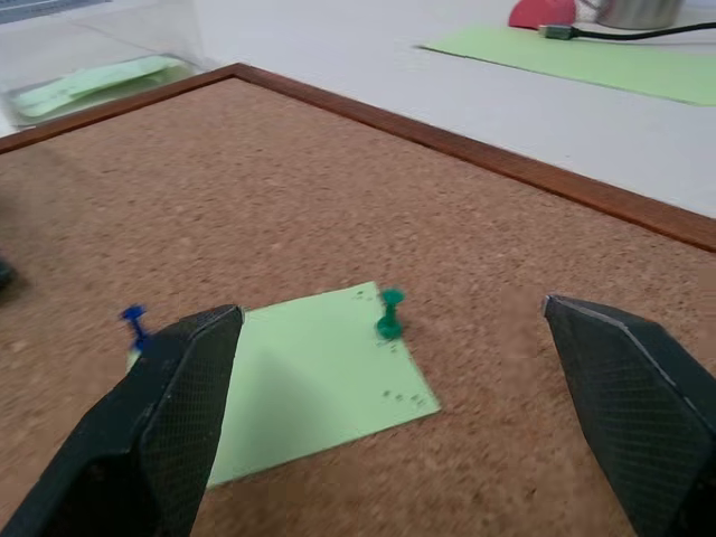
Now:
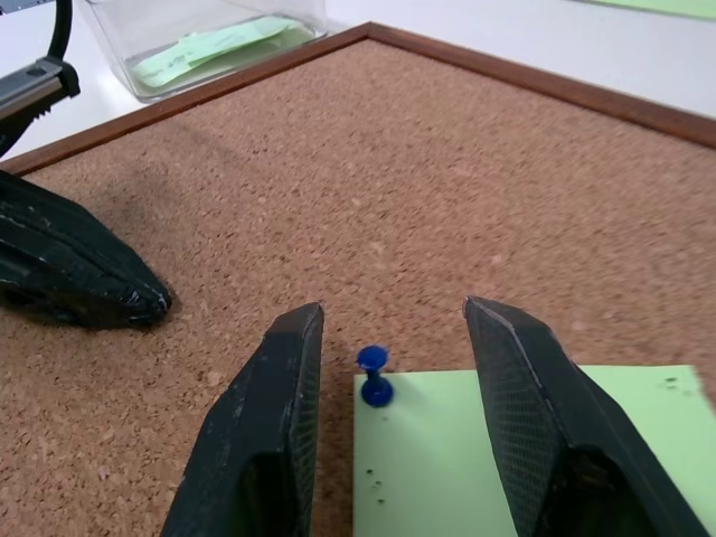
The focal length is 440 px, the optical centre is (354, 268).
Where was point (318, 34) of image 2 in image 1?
[197, 71]
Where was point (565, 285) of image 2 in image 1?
[321, 263]
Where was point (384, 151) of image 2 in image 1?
[215, 169]
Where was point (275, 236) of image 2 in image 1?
[103, 237]
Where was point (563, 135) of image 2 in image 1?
[363, 153]
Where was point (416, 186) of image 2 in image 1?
[233, 194]
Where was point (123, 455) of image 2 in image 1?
out of view
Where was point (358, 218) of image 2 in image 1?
[177, 221]
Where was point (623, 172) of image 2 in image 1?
[397, 180]
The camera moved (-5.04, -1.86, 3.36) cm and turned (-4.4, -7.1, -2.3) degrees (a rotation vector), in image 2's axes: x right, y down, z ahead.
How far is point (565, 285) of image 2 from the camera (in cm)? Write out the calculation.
Match in image 1: (321, 263)
Lens distortion: small
Corrected for the turn = (321, 263) rotated by (4.4, 7.1, 2.3) degrees = (377, 229)
Parallax in x = 377 - 565 = -188 px
Pixels from centre = 377 - 354 = 23 px
Depth = (focal length * move right - pixels from centre * move ahead) / parallax = (440 * (-5.04) - 23 * 3.36) / (-188) = (-2217.6 - 77.28) / (-188) = -2294.88 / (-188) = 12.2 cm
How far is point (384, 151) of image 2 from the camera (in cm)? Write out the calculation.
Match in image 1: (215, 169)
Lens distortion: small
Corrected for the turn = (215, 169) rotated by (4.4, 7.1, 2.3) degrees = (275, 132)
Parallax in x = 275 - 384 = -109 px
Pixels from centre = 275 - 354 = -79 px
Depth = (focal length * move right - pixels from centre * move ahead) / parallax = (440 * (-5.04) - (-79) * 3.36) / (-109) = (-2217.6 - (-265.44)) / (-109) = -1952.16 / (-109) = 17.9 cm
